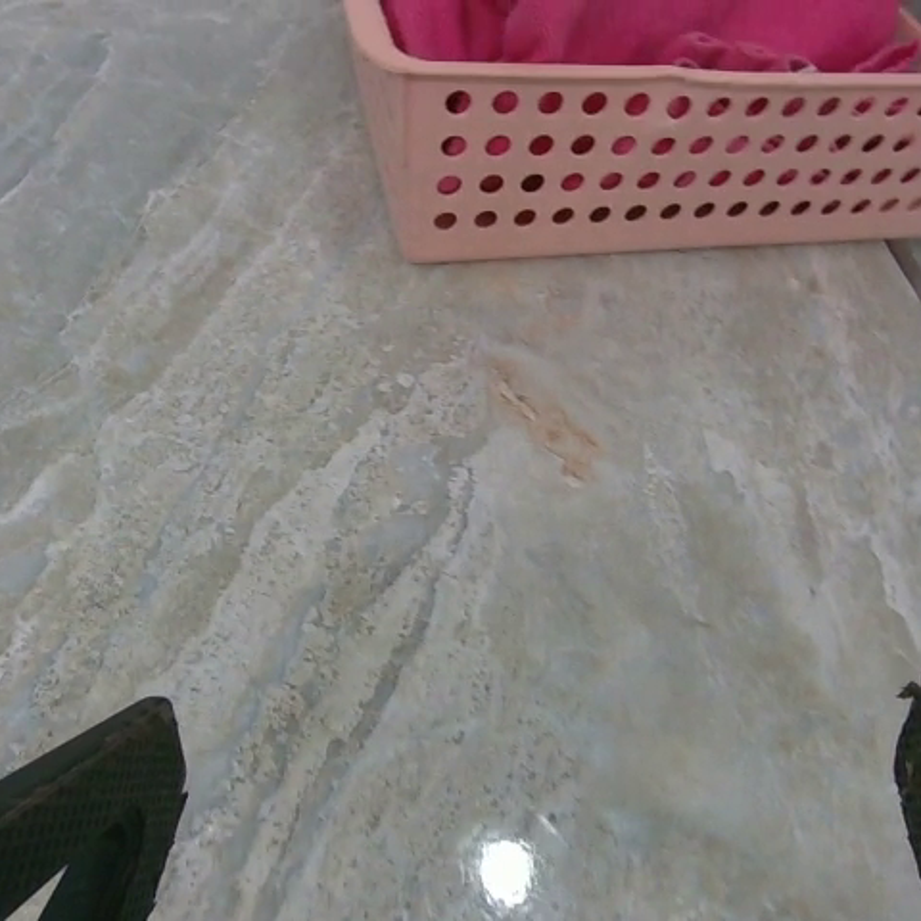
To be level with the basket at (507, 162), the gripper must still advance 20.4 cm.
To reach the cloth at (839, 37), the hand has to go right.
The side-to-side move that centers the gripper on the basket at (507, 162) is 0.9 cm left.
The axial distance from the jaws to the cloth at (839, 37) is 33.8 cm.
